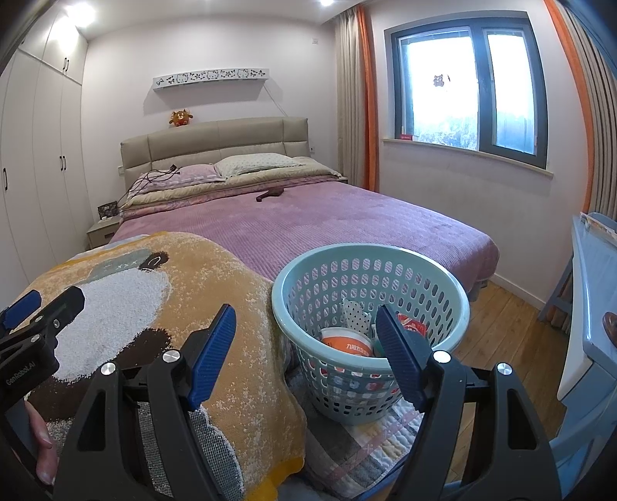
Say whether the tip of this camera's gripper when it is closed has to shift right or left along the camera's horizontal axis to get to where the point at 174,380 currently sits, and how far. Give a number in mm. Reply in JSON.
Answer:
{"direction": "left", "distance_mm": 47}

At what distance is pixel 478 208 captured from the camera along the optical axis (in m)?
1.428

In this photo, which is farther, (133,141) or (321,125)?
(321,125)

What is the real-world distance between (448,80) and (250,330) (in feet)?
7.413

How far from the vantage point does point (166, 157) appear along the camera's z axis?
67.91 inches

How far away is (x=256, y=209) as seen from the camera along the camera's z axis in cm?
125.1

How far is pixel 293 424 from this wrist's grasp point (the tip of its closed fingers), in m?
0.162

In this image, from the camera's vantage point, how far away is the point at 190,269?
0.312 m

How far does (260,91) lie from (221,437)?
8.742ft

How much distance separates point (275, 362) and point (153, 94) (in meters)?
2.520

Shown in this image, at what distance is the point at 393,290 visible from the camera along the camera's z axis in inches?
16.48

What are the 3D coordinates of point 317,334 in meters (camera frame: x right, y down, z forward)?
(0.016, 0.153, 0.417)

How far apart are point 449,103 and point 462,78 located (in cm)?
28.6

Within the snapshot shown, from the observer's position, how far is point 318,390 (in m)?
0.304

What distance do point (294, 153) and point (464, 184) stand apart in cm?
164.5

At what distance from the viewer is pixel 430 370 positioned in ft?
0.227

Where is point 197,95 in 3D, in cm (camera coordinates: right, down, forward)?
(-108.0, -150.4, 175.9)

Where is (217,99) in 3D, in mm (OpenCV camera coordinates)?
(-901, -1497, 1876)

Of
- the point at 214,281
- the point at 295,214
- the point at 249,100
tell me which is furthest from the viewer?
the point at 249,100

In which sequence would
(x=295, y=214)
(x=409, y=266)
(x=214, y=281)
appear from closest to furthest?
1. (x=214, y=281)
2. (x=409, y=266)
3. (x=295, y=214)

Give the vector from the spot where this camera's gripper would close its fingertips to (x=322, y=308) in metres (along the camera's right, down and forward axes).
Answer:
(0.024, 0.069, 0.296)

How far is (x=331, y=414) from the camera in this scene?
13.02 inches

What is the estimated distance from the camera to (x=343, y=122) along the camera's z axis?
240.9 cm

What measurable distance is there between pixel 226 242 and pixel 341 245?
0.592 meters

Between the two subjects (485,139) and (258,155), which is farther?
(258,155)

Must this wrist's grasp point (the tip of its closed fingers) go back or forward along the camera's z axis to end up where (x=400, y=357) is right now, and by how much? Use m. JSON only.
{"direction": "back", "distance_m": 0.044}

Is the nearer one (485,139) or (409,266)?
(409,266)
